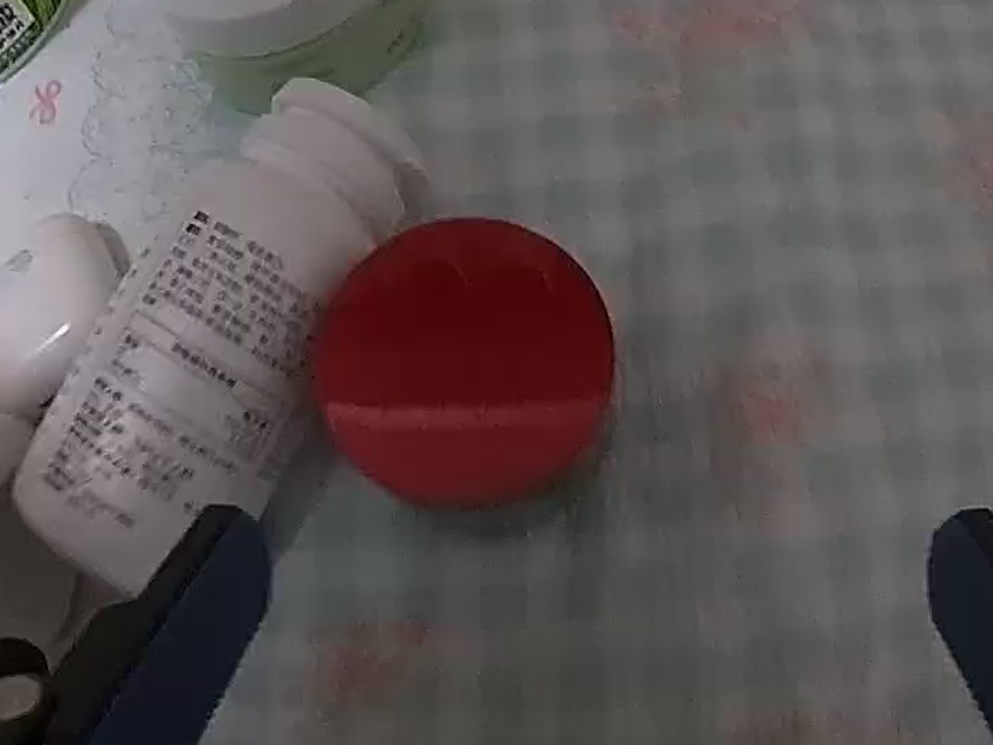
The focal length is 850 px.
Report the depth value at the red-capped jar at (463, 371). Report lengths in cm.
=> The red-capped jar at (463, 371) sits about 14.0 cm away.
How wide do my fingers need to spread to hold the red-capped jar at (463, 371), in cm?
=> 5.2 cm, roughly.
